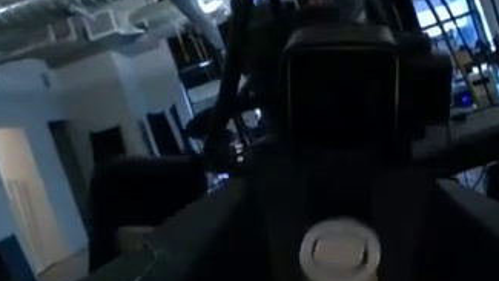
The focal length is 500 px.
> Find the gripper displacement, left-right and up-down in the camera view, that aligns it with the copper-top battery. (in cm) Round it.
0 cm left and 1 cm down
